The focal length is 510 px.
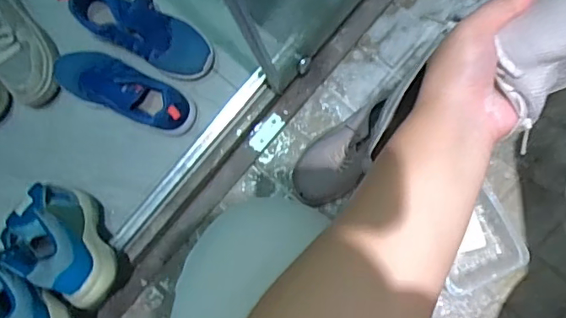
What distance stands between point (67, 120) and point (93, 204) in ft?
0.60

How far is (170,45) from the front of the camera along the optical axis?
89.1 centimetres

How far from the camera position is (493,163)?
2.813 feet

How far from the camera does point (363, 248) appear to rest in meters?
0.32

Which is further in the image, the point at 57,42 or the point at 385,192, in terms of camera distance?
the point at 57,42

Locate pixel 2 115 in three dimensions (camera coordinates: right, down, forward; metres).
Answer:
(-0.527, -0.082, 0.942)

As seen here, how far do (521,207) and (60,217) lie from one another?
751 mm

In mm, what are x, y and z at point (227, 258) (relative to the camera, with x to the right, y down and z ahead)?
(-50, 88, 448)

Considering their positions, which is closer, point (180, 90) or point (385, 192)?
point (385, 192)

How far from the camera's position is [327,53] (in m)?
0.93

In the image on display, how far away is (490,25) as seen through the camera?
360 millimetres

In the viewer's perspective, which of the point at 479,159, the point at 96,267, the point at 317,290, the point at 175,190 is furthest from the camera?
the point at 175,190

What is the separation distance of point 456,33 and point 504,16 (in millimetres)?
34

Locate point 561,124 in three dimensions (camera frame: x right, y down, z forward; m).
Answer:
(0.468, -0.058, 0.860)

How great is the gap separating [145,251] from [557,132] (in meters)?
0.74

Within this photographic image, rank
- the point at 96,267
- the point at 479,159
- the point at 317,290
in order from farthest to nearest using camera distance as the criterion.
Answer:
the point at 96,267 → the point at 479,159 → the point at 317,290

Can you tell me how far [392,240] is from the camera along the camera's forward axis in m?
0.32

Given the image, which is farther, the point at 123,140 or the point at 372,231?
the point at 123,140

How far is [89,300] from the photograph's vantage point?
0.77 m

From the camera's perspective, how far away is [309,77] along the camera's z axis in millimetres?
929

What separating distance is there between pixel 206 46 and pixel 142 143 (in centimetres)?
23.1

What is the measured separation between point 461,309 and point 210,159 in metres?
0.49

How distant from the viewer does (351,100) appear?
35.29 inches
